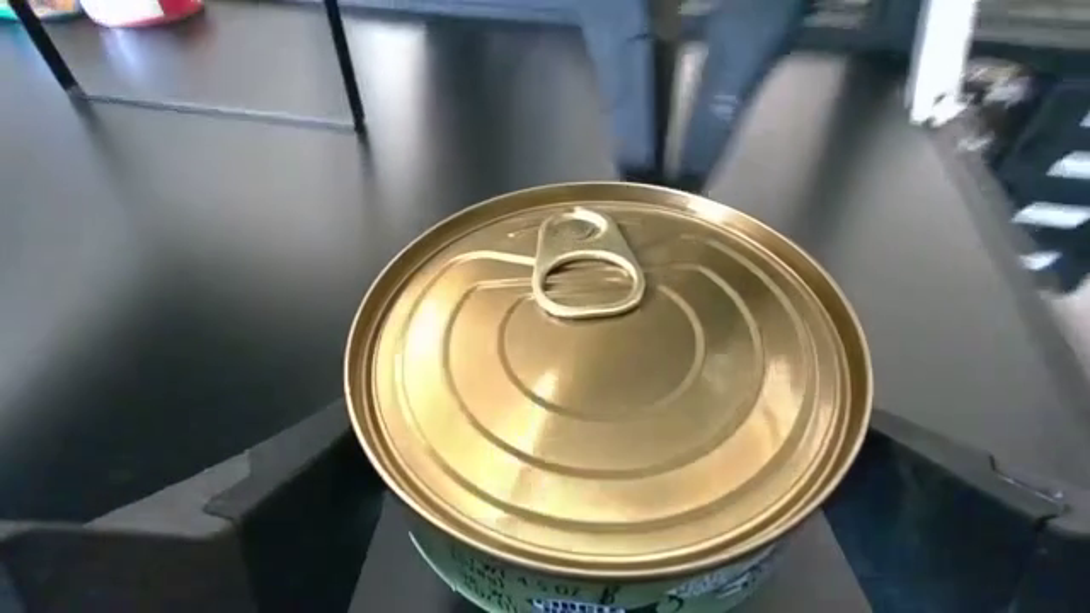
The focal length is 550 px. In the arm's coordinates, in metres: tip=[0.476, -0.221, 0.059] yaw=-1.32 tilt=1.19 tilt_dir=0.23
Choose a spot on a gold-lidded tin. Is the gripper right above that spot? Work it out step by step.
Gold-lidded tin: at (608, 375)
Going straight down, the gripper lands at: (600, 407)
Offset right in the image ≈ -0.002 m
Offset up in the image ≈ -0.010 m, ignoring height (the point only appears above the landing spot because of the viewpoint)
Image right, in the arm's axes = (cos(yaw), sin(yaw)) = (cos(-1.32), sin(-1.32)) = (0.248, -0.969)
Image up, in the arm's axes = (-sin(yaw), cos(yaw)) = (0.969, 0.248)
Move = offset right × image right + offset up × image up = -0.002 × (0.248, -0.969) + (-0.010) × (0.969, 0.248) = (-0.010, -0.001) m
Goal = tip + move = (0.476, -0.221) + (-0.010, -0.001) = (0.466, -0.222) m
Distance to move = √((-0.010)² + (-0.001)²) = 0.010 m
Lined up (within 0.02 m)? 0.010 < 0.02, so yes
